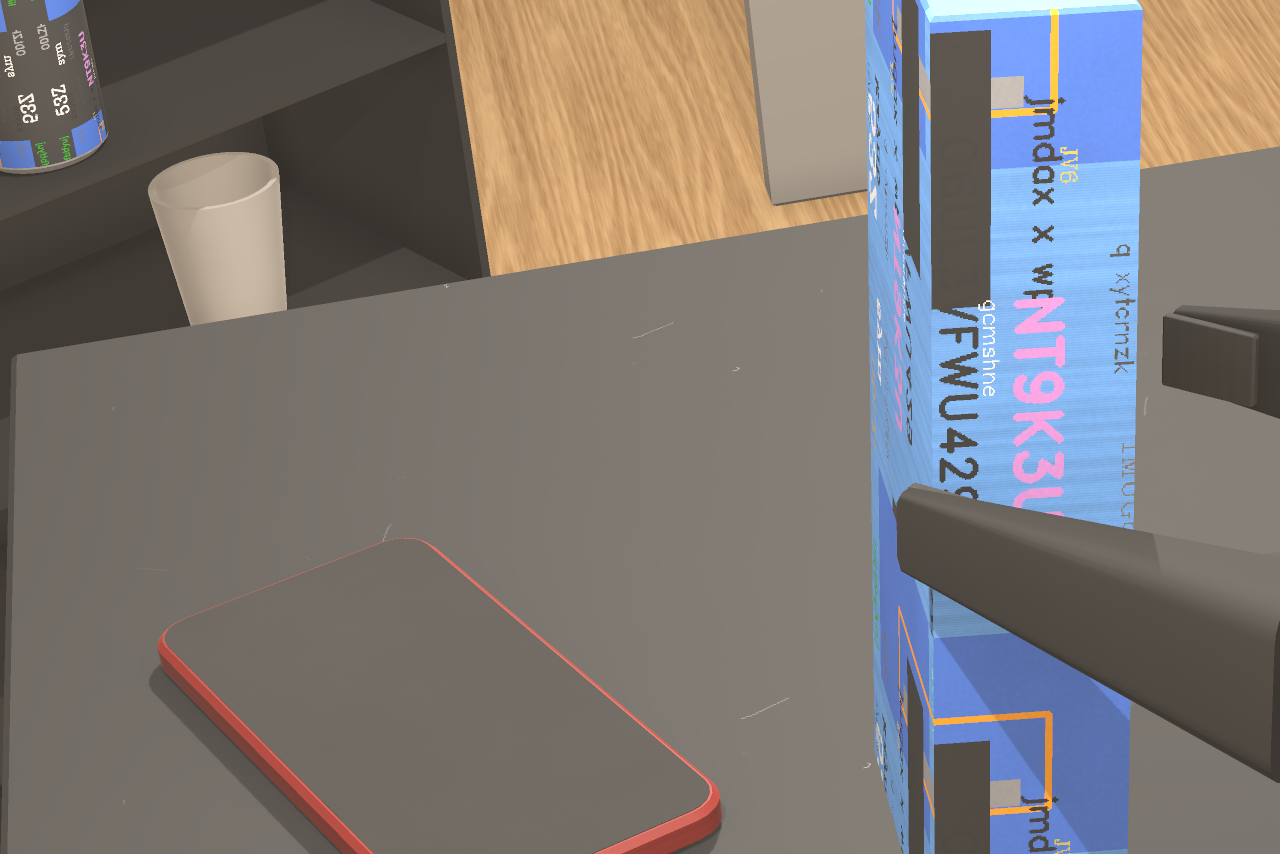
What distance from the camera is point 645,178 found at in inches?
129.85

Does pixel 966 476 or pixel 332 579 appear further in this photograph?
pixel 332 579

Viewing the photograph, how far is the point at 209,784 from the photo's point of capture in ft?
3.025

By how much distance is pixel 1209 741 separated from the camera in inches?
25.15

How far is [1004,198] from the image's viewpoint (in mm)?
661

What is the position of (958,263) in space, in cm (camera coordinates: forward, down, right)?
(66.5, -2.7, 5.3)

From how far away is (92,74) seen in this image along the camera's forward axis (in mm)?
1972

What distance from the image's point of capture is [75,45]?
6.410ft

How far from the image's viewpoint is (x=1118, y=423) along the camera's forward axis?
68.0cm

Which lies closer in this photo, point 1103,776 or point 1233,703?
point 1233,703

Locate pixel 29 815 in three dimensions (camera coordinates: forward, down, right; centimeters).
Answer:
(91.9, 8.9, -14.0)

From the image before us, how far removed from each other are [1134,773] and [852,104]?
7.640 ft

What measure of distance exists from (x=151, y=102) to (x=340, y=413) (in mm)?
986

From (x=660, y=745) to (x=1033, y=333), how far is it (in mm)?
251

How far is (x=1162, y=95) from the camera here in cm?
332.0

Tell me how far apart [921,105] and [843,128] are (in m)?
2.540

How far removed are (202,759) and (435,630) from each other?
0.064 m

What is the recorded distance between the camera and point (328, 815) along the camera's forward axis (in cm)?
89.1

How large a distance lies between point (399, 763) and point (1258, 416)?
0.250m

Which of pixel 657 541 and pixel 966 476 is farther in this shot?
pixel 657 541

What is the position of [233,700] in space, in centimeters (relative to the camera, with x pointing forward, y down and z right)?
(93.7, 6.4, -9.5)

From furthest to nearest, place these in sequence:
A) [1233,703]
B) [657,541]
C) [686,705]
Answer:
[657,541]
[686,705]
[1233,703]

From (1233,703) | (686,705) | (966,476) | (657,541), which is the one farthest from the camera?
(657,541)
